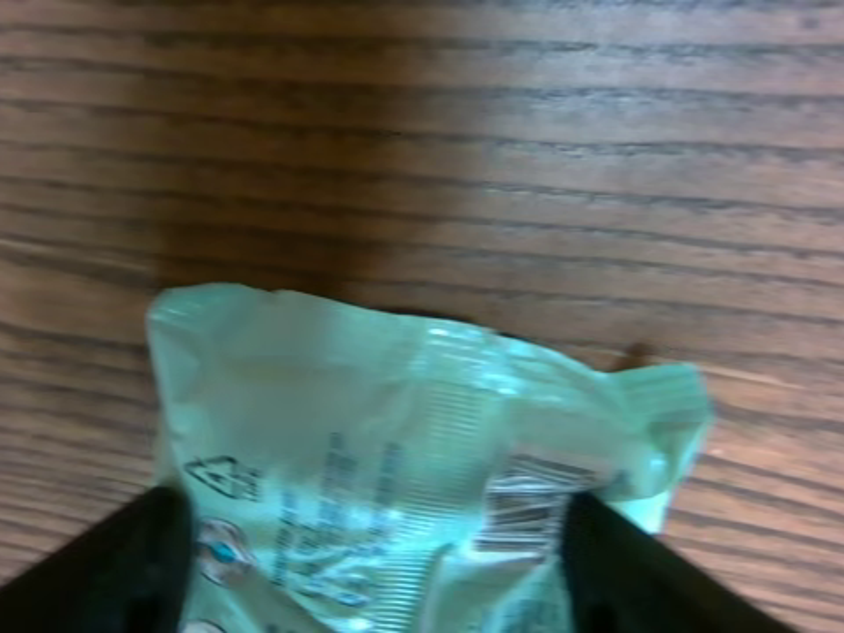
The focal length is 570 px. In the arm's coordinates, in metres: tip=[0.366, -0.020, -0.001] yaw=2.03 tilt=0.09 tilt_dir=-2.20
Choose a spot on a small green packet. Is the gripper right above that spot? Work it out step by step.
Small green packet: at (382, 440)
Where the gripper would land: (365, 519)
Offset right in the picture: about 0.003 m
Offset up in the picture: about 0.017 m
Picture right, in the arm's axes = (cos(yaw), sin(yaw)) = (cos(2.03), sin(2.03)) = (-0.443, 0.896)
Picture up, in the arm's axes = (-sin(yaw), cos(yaw)) = (-0.896, -0.443)
Move = offset right * picture right + offset up * picture up = 0.003 * (-0.443, 0.896) + 0.017 * (-0.896, -0.443) = (-0.017, -0.005) m
Target = tip + move = (0.366, -0.020) + (-0.017, -0.005) = (0.349, -0.025) m
Distance to move = sqrt((-0.017)^2 + (-0.005)^2) = 0.018 m
Lined up (within 0.02 m)? 0.018 < 0.02, so yes
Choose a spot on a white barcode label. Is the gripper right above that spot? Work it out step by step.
White barcode label: at (535, 484)
Where the gripper would land: (365, 519)
Offset right in the picture: about 0.027 m
Offset up in the picture: about 0.009 m
Picture right, in the arm's axes = (cos(yaw), sin(yaw)) = (cos(2.03), sin(2.03)) = (-0.443, 0.896)
Picture up, in the arm's axes = (-sin(yaw), cos(yaw)) = (-0.896, -0.443)
Move = offset right * picture right + offset up * picture up = 0.027 * (-0.443, 0.896) + 0.009 * (-0.896, -0.443) = (-0.020, 0.020) m
Target = tip + move = (0.366, -0.020) + (-0.020, 0.020) = (0.346, 0.000) m
Distance to move = sqrt((-0.020)^2 + 0.020^2) = 0.028 m
Lined up (within 0.02 m)? 0.028 >= 0.02, so no
